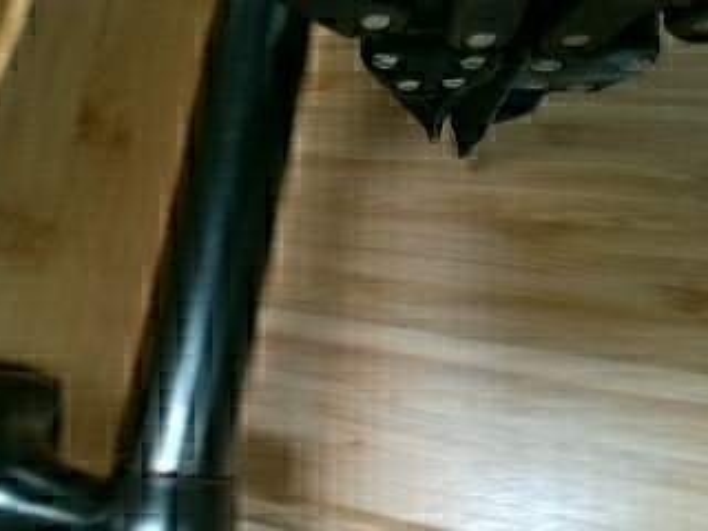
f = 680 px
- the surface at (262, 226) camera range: 14.5 centimeters
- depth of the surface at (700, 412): 18.1 centimeters
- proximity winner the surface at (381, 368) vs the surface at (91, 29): the surface at (91, 29)
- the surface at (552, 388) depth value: 19.0 centimeters
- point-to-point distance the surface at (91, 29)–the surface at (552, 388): 15.5 centimeters
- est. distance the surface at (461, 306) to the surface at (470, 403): 2.8 centimeters
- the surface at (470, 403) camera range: 19.5 centimeters
